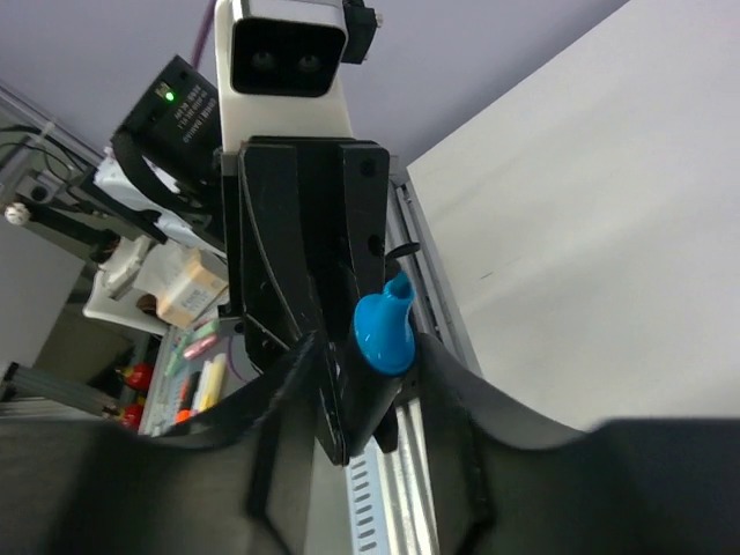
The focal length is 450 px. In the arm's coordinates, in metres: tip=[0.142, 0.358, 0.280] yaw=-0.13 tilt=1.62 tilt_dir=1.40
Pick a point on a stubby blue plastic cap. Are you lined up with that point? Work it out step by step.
Stubby blue plastic cap: at (384, 335)
Where the gripper would land if lowered straight down: (611, 526)
Gap right in the picture ≈ 0.017 m (measured parallel to the ground, though from here the point appears left of the landing spot)
Gap up in the picture ≈ -0.014 m (measured parallel to the ground, though from here the point appears above the landing spot)
Picture right, in the arm's axes = (cos(yaw), sin(yaw)) = (cos(-0.13), sin(-0.13)) = (0.992, -0.130)
Picture up, in the arm's axes = (-sin(yaw), cos(yaw)) = (0.130, 0.992)
Move = gap right × picture right + gap up × picture up = 0.017 × (0.992, -0.130) + (-0.014) × (0.130, 0.992) = (0.015, -0.016) m
New position = tip + move = (0.142, 0.358) + (0.015, -0.016) = (0.157, 0.342) m
Distance to move = √(0.015² + (-0.016)²) = 0.022 m
Lined up (within 0.02 m)? 0.022 ≥ 0.02, so no
